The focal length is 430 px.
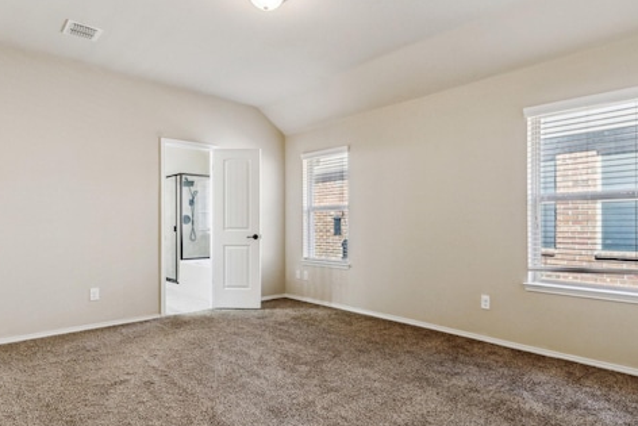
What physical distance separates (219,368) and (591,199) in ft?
10.3

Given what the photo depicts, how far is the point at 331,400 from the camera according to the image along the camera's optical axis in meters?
2.63

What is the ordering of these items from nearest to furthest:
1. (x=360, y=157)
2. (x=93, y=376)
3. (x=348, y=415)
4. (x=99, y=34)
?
(x=348, y=415), (x=93, y=376), (x=99, y=34), (x=360, y=157)

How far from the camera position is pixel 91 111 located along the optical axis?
4.40 meters

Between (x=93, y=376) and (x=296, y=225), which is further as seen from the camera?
(x=296, y=225)

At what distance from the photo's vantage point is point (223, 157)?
5419mm

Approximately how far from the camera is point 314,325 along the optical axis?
4.49 meters

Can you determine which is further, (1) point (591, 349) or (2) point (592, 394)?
(1) point (591, 349)

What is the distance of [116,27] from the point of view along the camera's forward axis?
3524 mm

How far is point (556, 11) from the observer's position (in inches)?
118

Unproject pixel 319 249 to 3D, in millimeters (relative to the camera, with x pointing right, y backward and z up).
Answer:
(11, -5712, -487)

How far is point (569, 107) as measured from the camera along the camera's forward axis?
3339mm

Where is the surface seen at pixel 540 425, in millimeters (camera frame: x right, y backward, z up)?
(1201, -2296, -1152)

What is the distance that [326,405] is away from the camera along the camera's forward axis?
257 centimetres

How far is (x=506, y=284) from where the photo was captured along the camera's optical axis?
12.3ft

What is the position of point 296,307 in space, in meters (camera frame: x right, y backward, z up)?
(-0.28, -5.37, -1.19)

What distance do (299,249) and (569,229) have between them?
3423 mm

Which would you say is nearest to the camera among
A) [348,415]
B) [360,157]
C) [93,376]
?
[348,415]

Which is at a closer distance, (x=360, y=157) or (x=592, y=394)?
(x=592, y=394)

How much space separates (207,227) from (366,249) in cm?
422

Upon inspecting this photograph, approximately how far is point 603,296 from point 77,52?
4979mm

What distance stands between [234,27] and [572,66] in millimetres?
2735

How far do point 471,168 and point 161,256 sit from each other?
3.46 m
